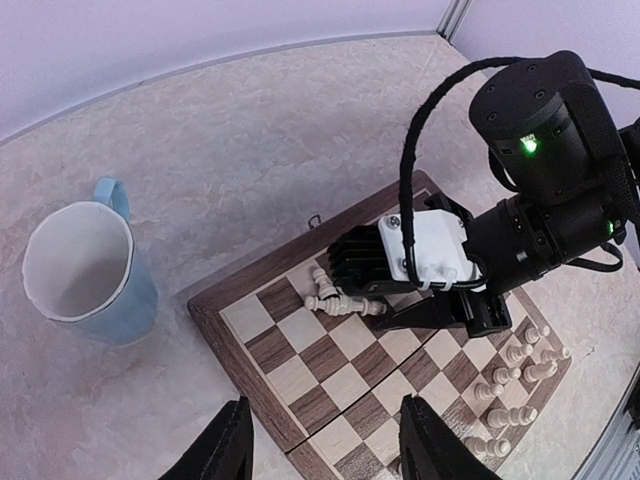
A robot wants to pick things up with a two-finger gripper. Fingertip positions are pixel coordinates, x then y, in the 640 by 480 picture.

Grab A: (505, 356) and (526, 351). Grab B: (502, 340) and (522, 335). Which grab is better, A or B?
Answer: A

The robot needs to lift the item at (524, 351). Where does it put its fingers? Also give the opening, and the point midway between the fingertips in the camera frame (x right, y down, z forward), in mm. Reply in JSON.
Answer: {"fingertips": [[508, 346], [523, 364]], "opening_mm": 26, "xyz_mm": [189, 112, 296]}

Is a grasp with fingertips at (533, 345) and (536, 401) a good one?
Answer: Yes

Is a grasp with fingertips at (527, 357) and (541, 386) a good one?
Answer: Yes

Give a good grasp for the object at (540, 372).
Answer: [[533, 343], [534, 403]]

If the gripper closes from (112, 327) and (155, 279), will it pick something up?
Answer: No

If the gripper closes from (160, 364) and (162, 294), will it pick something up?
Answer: No

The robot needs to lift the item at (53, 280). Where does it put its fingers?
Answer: [[50, 322], [133, 229]]

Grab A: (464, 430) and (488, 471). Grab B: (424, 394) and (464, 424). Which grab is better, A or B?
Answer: A

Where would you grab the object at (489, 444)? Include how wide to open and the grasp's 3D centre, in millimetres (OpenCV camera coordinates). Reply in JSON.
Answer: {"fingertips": [[477, 467], [483, 426]], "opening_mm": 37, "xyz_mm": [135, 174, 242]}

